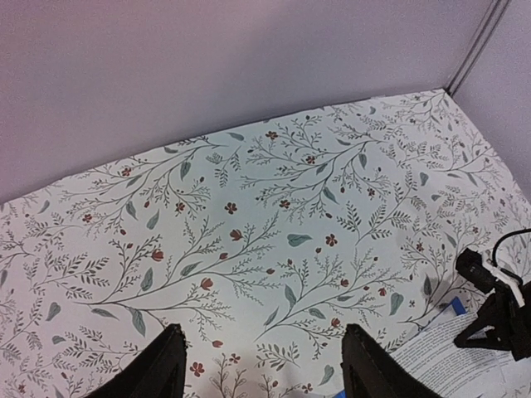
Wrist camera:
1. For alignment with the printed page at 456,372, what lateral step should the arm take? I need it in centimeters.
26.8 to the right
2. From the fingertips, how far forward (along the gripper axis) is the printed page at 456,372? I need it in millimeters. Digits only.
85
